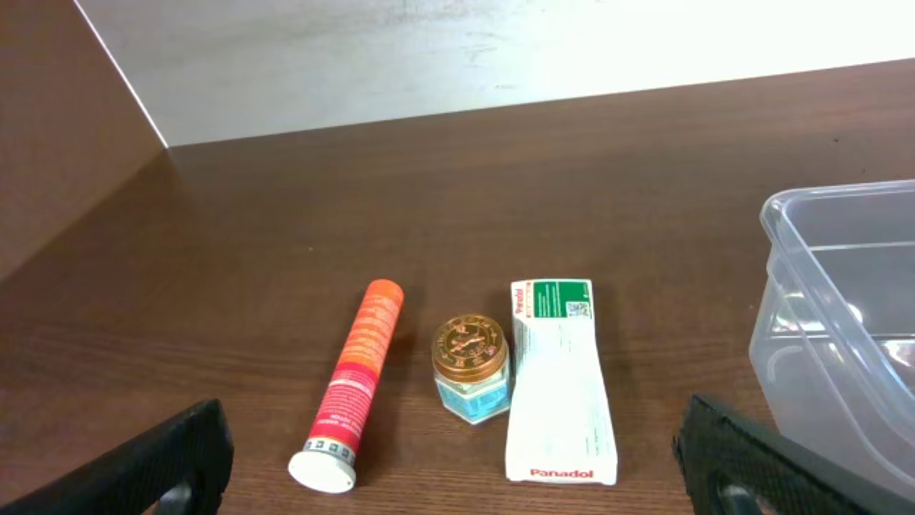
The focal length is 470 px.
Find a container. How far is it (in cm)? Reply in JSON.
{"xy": [472, 364], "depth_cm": 23.6}
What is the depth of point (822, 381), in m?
0.195
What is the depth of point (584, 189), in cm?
42.3
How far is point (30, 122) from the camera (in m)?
0.519
